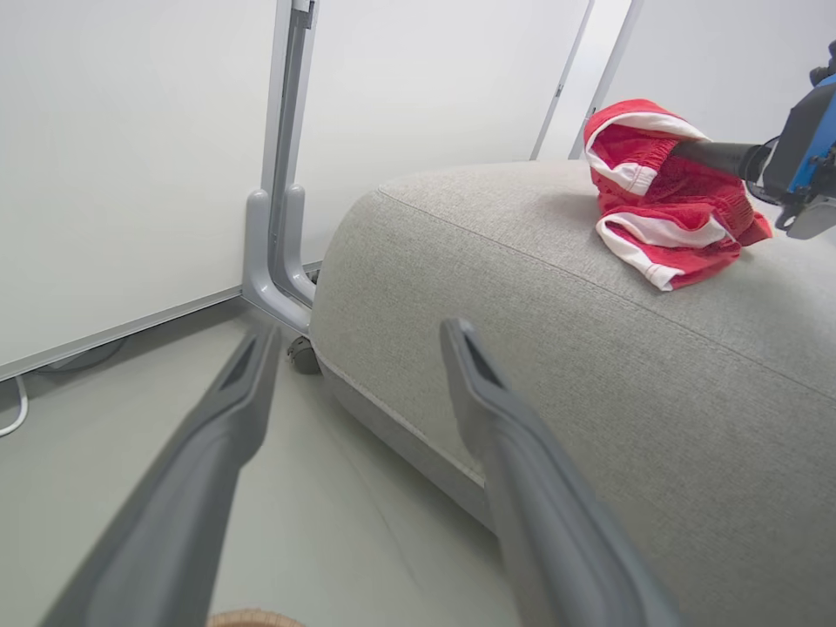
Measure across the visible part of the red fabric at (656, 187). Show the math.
Real size: about 16.2 cm
Edge pixels: (603, 109), (715, 274)
Size in the image = sqrt((715 - 603)^2 + (274 - 109)^2) = 199 px
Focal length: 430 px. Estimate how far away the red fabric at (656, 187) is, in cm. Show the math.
Depth = focal length * real size / size in the image = 430 * 16.2 / 199 = 35.0 cm
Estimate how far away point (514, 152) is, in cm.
138.2
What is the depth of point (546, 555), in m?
0.052
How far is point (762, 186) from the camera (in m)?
0.283
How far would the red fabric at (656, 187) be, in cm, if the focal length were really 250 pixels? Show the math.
Depth = focal length * real size / size in the image = 250 * 16.2 / 199 = 20.4 cm
